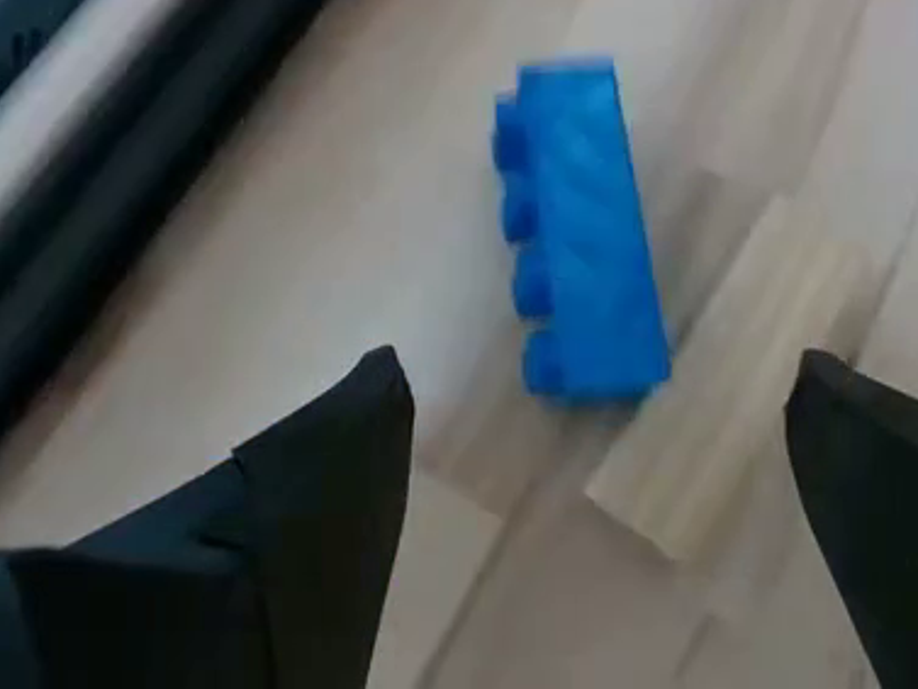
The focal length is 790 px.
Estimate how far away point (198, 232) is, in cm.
16.9
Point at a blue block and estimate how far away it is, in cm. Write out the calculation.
Pixel: (595, 359)
Endpoints: (551, 65), (602, 402)
Size in pixels = sqrt((602 - 551)^2 + (402 - 65)^2) = 341 px
True size ≈ 6.4 cm
Distance = focal length * true size / size in pixels = 790 * 6.4 / 341 = 14.8 cm
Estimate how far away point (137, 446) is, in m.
0.157
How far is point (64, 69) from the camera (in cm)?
16.2
